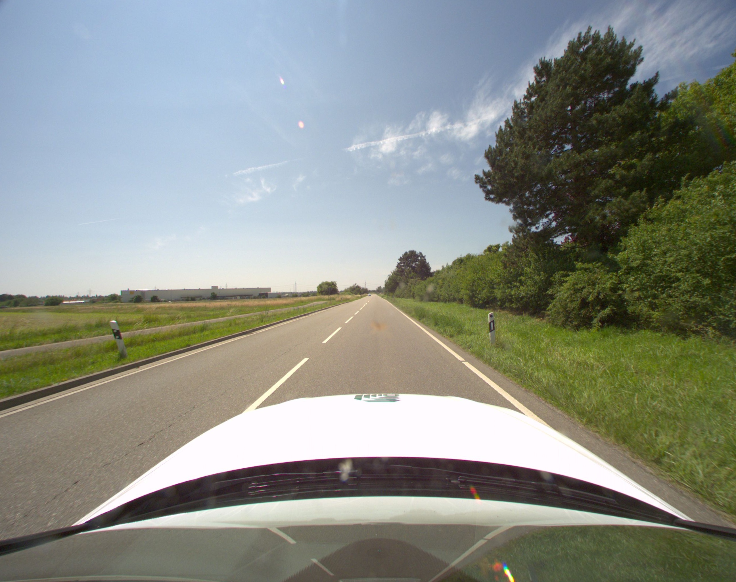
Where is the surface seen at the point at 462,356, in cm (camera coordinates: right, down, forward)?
(209, 154, 641)

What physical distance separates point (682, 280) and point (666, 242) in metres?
1.09

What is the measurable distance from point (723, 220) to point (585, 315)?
3743mm

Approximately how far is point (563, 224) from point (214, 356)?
13.9m

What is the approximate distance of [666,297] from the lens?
6989mm

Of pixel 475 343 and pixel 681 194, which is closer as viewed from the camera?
pixel 475 343

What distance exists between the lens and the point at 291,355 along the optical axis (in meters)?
7.10

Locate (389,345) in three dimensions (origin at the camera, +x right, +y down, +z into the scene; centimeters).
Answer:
(46, 160, 793)

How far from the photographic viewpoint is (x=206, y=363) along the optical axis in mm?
6782

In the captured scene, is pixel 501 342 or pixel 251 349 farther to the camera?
pixel 251 349

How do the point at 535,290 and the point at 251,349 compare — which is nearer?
the point at 251,349

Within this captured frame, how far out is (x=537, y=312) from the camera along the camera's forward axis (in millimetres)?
12552

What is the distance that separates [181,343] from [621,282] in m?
14.4

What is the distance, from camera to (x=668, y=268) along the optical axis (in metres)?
6.75

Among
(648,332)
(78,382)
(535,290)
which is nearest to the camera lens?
(78,382)

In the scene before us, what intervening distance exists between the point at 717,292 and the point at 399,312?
1627 cm

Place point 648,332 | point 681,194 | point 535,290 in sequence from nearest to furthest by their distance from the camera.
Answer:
point 648,332 → point 681,194 → point 535,290

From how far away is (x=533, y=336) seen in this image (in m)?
8.00

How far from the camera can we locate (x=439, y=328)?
1032 centimetres

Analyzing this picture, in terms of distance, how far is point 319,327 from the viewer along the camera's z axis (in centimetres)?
1326

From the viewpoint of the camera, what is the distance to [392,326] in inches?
481

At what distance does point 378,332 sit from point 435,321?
257 centimetres

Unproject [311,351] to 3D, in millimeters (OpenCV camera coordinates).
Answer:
(-1674, 1663, 7515)
